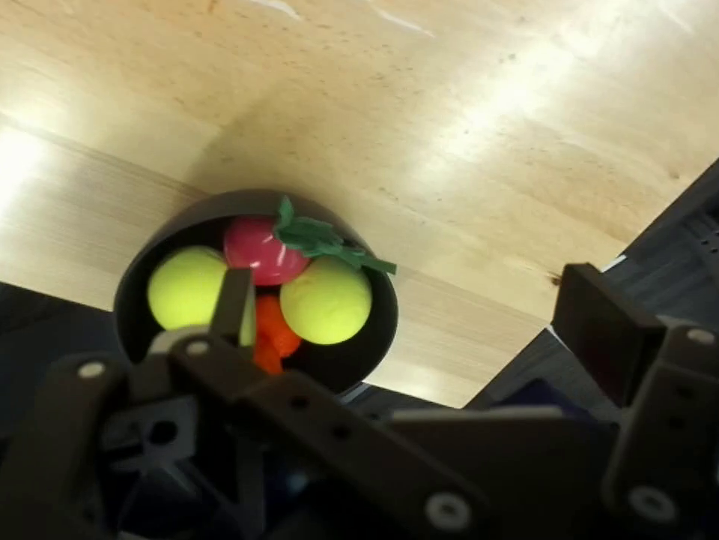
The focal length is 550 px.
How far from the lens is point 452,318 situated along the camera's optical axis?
427 mm

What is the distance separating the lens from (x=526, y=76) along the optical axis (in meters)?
0.33

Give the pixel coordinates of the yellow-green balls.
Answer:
[326,304]

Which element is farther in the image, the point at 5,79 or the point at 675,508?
the point at 5,79

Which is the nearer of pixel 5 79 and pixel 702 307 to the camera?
pixel 5 79

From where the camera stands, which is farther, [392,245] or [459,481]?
[392,245]

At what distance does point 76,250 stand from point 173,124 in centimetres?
11.8

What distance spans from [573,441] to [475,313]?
337mm

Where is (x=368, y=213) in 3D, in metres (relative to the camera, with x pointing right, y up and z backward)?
(0.005, 0.038, -0.370)

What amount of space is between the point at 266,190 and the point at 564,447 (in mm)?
280

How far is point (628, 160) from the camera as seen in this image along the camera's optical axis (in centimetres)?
35.7

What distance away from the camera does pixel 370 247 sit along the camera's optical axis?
385mm

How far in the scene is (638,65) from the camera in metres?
0.32

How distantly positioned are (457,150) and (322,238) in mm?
102

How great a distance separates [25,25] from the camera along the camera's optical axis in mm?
282

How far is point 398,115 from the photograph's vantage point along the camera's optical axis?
1.098ft

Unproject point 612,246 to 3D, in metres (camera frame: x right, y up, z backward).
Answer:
(0.175, 0.016, -0.396)

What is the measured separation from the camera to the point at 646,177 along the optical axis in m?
0.37
